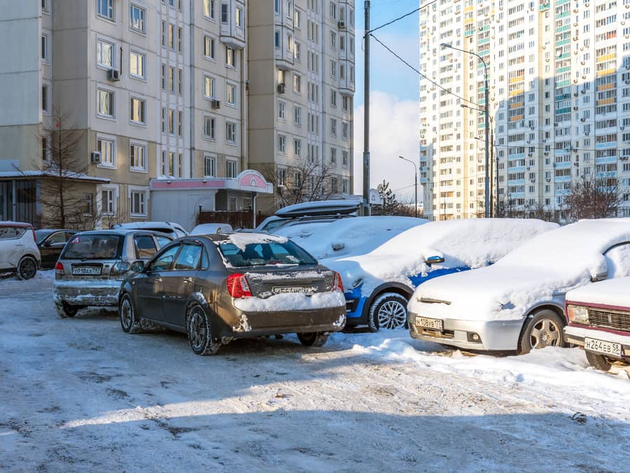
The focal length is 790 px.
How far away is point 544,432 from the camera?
19.6 ft

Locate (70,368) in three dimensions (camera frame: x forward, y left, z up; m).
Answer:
(8.73, 2.70, -1.46)

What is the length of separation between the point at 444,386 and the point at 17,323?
26.7 feet

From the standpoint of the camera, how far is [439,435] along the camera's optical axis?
5.90m

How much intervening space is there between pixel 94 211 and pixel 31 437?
114ft

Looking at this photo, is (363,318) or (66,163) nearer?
(363,318)

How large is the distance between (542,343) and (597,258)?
55.7 inches

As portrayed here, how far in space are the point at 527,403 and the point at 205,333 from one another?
4.09 metres

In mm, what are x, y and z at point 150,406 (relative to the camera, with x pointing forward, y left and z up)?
(6822, 1414, -1465)

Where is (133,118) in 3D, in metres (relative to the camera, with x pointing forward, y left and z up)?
(44.50, 10.22, 6.62)

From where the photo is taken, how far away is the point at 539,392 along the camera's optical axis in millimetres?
7332

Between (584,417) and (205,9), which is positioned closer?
(584,417)

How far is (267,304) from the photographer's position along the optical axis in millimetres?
9212

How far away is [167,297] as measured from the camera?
418 inches

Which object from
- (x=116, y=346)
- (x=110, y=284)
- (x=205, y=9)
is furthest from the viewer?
(x=205, y=9)

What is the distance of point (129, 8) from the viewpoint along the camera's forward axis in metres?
43.9

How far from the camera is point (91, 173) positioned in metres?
40.9

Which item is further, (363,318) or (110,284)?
(110,284)

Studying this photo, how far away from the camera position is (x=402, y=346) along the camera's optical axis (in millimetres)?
9851

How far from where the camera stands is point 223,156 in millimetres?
54018

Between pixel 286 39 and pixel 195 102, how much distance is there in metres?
12.8

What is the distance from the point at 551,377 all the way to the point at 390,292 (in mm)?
3953

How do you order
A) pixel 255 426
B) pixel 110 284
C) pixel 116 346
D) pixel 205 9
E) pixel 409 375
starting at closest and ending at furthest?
1. pixel 255 426
2. pixel 409 375
3. pixel 116 346
4. pixel 110 284
5. pixel 205 9
